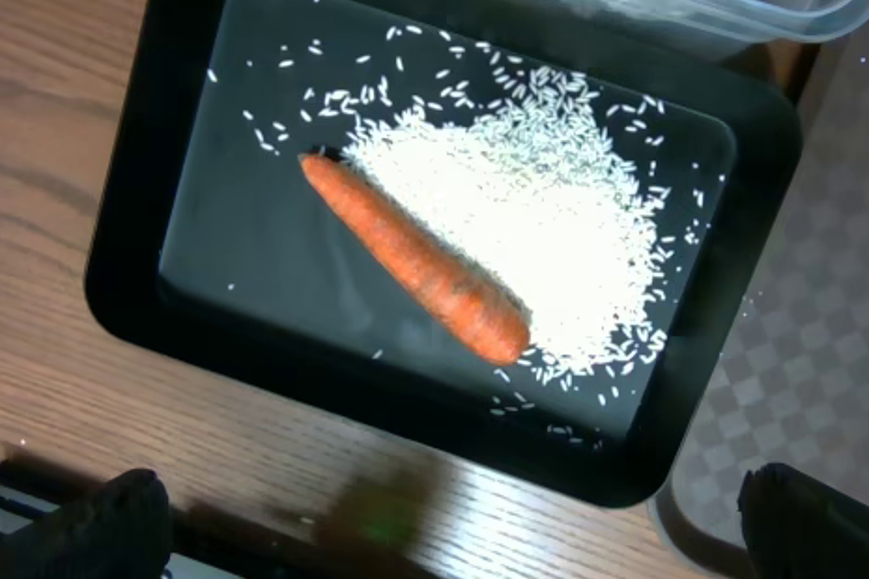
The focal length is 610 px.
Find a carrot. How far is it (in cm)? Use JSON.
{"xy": [456, 294], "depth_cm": 26.6}
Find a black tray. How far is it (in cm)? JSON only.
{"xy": [266, 331], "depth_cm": 30.4}
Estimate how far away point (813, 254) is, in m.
0.273
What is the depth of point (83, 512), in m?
0.077
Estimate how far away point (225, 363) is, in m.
0.286
